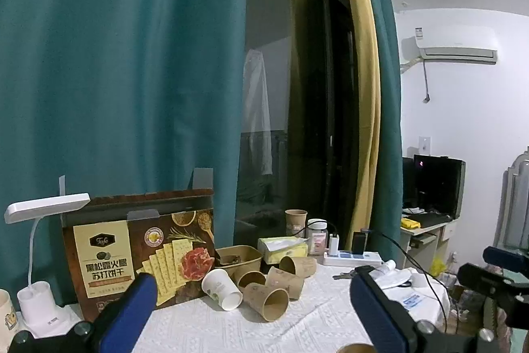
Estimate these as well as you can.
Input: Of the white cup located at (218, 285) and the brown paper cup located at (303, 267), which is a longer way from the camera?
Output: The brown paper cup
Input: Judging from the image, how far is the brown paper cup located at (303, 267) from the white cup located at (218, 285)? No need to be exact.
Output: Roughly 9 in
